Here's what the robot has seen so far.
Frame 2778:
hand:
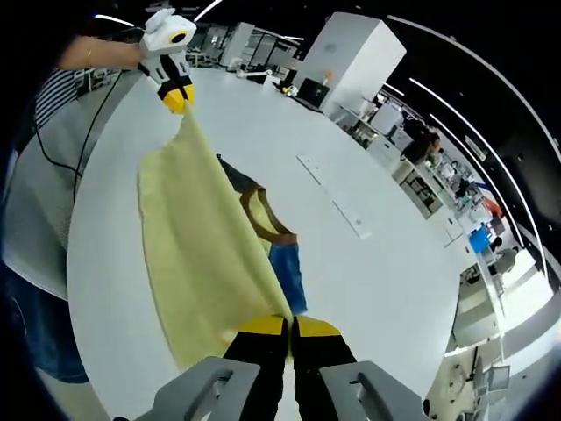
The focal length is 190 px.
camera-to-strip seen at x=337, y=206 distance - 44.2cm
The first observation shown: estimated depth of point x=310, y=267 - 30.2cm
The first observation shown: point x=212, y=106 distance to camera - 54.0cm
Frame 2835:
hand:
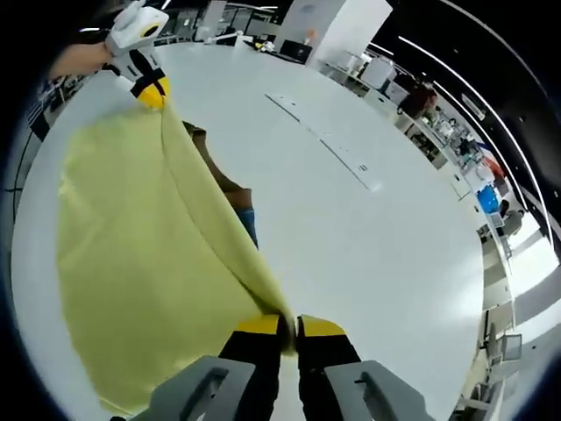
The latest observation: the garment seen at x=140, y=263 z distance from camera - 10.0cm
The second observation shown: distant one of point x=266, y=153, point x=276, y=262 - point x=266, y=153
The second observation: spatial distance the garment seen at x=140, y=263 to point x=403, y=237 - 29.6cm
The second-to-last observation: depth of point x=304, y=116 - 85.4cm
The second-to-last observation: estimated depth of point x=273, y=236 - 30.1cm
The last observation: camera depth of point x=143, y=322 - 8.4cm
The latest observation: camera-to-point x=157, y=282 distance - 10.1cm
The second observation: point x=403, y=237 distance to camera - 22.5cm
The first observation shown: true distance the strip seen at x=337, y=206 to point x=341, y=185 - 10.9cm
